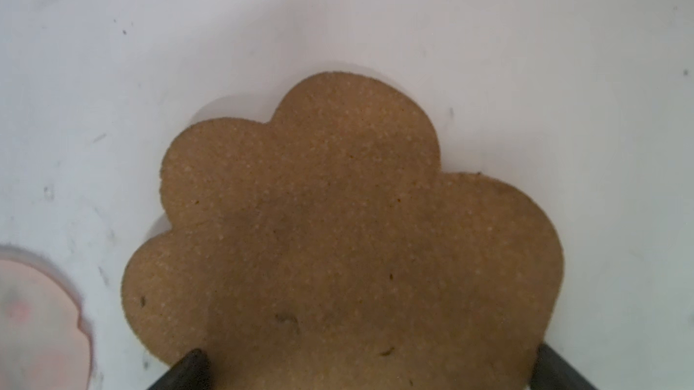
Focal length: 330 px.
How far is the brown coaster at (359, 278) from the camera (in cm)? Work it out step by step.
Actual span: about 12.2 cm
Opposite edges: (125, 272), (562, 272)
Span in the image = 562 - 125 = 437 px
Distance from the camera = focal length * actual span / span in the image = 330 * 12.2 / 437 = 9.2 cm
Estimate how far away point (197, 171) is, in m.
0.09
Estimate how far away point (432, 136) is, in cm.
9.0
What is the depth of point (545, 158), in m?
0.09
